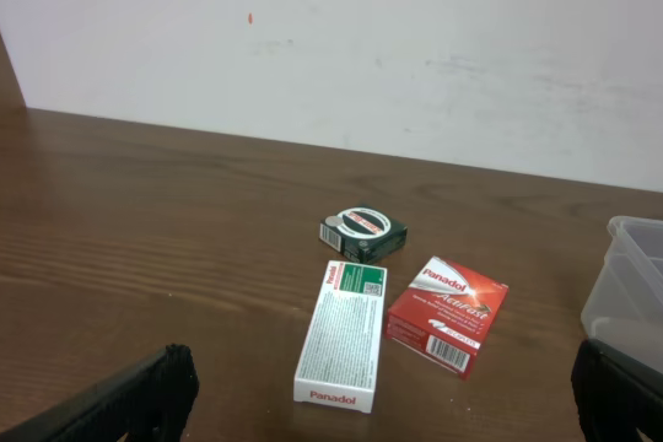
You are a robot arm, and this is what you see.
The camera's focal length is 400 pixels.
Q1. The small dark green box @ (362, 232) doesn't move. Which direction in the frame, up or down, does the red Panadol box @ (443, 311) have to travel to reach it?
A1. Up

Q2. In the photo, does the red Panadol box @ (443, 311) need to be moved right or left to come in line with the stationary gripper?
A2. Left

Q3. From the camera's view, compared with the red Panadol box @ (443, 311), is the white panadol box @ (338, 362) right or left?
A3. Left

